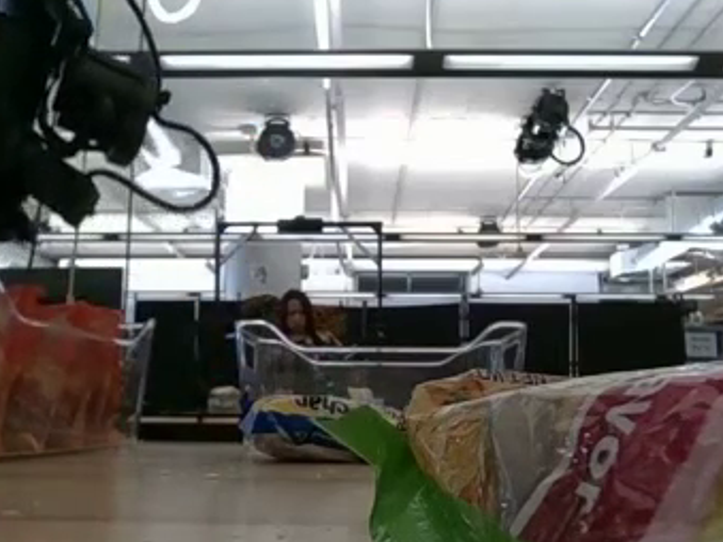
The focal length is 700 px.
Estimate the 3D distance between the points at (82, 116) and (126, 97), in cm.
3.6
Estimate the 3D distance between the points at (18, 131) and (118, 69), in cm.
10.3
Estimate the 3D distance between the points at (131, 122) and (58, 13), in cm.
8.6
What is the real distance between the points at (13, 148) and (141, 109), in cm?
10.0
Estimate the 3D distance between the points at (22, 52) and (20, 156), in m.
0.078
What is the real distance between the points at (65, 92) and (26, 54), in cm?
3.5
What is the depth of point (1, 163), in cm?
47.4
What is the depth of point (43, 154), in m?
0.484
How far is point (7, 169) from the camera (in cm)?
47.4
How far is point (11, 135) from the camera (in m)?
0.480
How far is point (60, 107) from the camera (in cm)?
52.2
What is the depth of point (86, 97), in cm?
51.2
